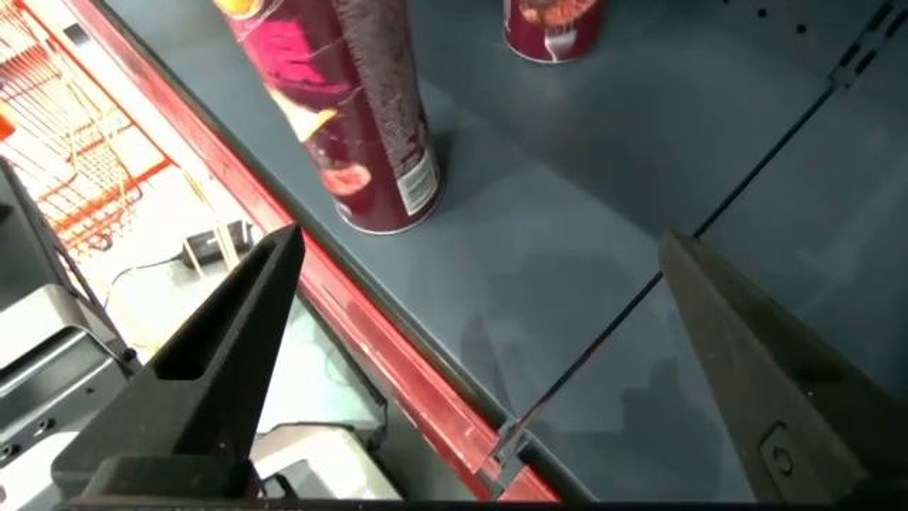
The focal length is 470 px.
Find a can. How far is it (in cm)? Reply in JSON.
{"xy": [361, 115], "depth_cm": 19.1}
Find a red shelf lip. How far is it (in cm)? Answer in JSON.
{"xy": [376, 347], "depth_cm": 27.5}
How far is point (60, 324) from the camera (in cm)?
35.4
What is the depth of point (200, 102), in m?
0.37
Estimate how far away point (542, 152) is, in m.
0.29
